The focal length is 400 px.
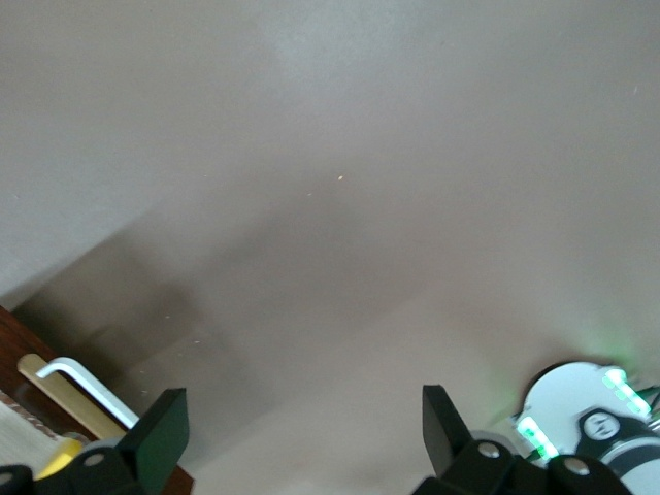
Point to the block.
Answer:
(63, 455)

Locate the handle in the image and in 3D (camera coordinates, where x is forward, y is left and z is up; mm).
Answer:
(89,386), at (418, 258, -145)

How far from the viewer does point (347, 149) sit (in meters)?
0.502

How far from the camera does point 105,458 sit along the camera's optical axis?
104mm

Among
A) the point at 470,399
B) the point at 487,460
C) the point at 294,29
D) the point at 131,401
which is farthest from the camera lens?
the point at 470,399

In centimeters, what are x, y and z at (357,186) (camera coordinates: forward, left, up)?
(51.9, -3.2, 8.2)

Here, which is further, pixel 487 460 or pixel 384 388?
pixel 384 388

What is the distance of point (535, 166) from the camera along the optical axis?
0.526 meters

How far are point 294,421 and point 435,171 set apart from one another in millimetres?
444

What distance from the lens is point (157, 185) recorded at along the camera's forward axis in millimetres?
501

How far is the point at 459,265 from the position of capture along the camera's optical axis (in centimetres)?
56.8

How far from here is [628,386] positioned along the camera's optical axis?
65.9 cm

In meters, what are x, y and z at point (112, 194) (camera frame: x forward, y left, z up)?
(0.500, 0.277, 0.069)

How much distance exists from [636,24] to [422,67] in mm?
262

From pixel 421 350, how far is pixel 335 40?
445 mm

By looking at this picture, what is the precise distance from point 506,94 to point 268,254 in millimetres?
366

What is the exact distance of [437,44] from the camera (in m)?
0.468

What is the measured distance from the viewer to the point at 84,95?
18.10 inches

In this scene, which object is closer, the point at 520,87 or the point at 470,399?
the point at 520,87
